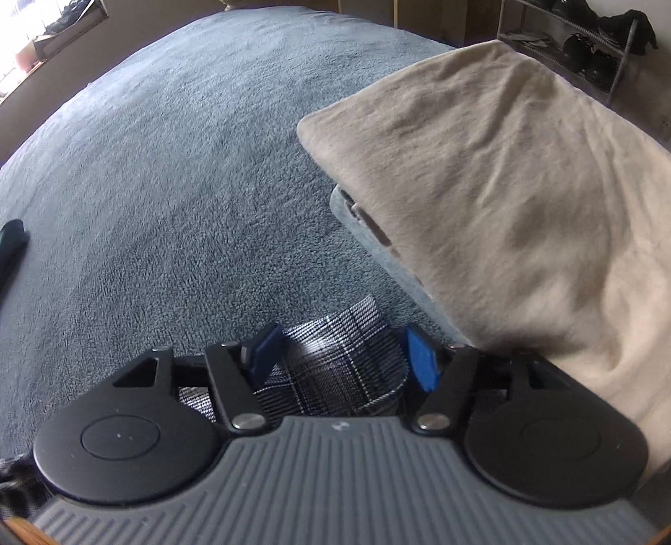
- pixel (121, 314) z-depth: 164 mm
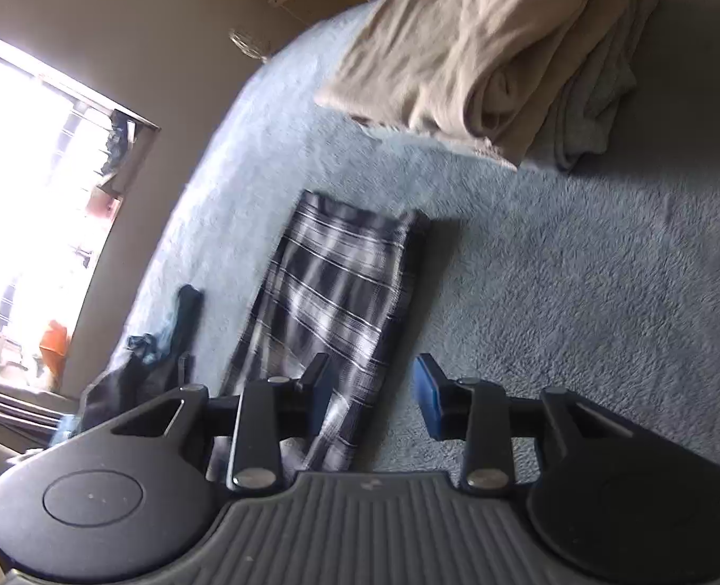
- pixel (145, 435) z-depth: 66 mm
